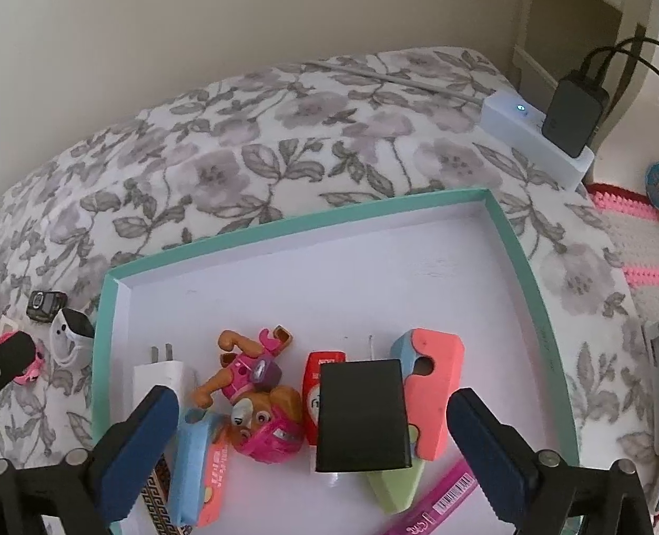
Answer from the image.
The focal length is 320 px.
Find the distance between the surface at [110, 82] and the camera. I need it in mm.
355 millimetres from the camera.
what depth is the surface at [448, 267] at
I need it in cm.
It's 20.8 centimetres away.
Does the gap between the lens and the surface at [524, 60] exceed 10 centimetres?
Yep
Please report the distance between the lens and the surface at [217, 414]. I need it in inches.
I'd say 6.1 inches.
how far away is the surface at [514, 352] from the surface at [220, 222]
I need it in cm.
Best guess: 23.8 centimetres.
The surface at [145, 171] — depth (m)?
Maybe 0.306 metres.
